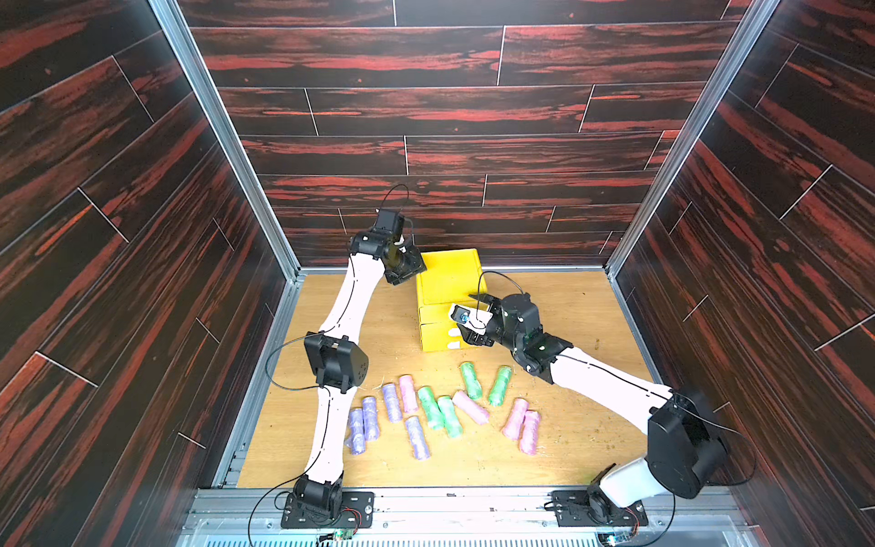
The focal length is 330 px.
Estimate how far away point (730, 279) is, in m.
0.756
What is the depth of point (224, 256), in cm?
88.2
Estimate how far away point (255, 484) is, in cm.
79.0
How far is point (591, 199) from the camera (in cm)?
103.7
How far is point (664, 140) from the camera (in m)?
0.896
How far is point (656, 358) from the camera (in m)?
1.023
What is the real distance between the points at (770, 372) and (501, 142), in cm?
78.3
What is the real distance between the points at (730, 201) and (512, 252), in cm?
60.3
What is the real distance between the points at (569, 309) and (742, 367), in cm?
46.8
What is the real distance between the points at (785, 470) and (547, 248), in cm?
79.8
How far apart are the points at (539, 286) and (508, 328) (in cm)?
59.2
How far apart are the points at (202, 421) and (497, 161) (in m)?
1.001
